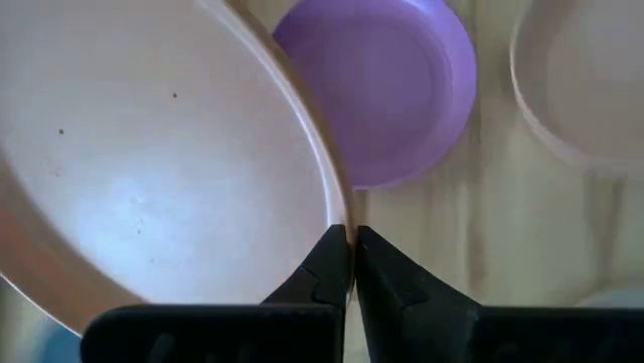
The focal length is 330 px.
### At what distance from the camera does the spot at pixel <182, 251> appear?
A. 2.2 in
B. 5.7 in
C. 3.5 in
B. 5.7 in

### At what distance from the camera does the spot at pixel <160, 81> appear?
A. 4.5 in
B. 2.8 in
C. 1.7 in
A. 4.5 in

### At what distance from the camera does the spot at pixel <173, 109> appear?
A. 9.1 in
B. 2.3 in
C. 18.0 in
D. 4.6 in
D. 4.6 in

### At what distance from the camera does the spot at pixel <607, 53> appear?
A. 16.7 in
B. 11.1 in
B. 11.1 in

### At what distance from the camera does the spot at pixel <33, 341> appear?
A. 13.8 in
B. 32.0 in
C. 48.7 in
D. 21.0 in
A. 13.8 in

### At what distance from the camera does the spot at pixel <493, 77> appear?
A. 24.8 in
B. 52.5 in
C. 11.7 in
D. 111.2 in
C. 11.7 in

